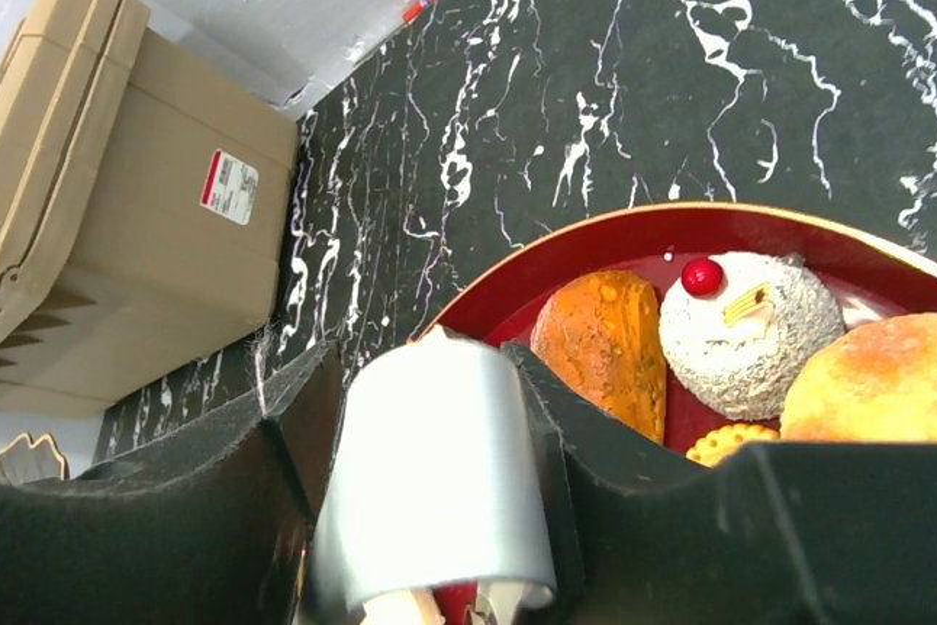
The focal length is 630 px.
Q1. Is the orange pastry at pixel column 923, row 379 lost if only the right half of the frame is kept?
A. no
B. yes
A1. A. no

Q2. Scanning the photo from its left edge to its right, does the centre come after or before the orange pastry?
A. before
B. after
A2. A. before

